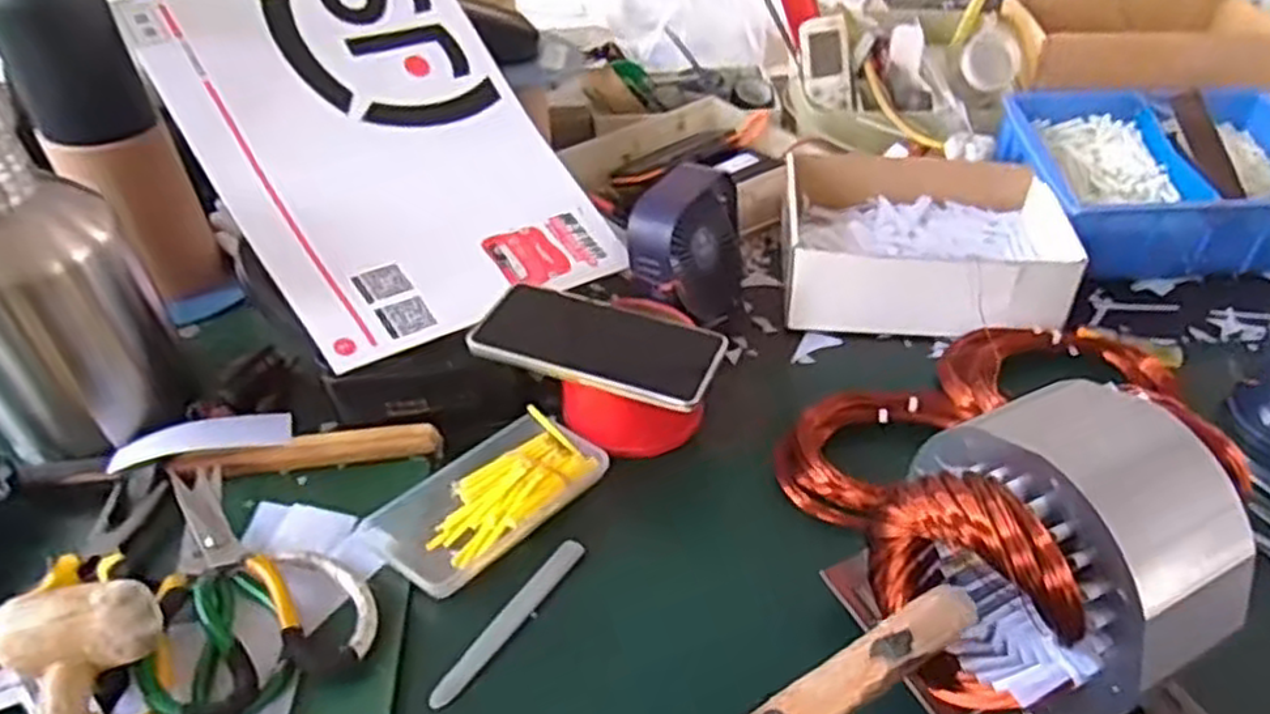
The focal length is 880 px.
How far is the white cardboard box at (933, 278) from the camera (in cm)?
78.8
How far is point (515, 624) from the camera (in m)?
0.53
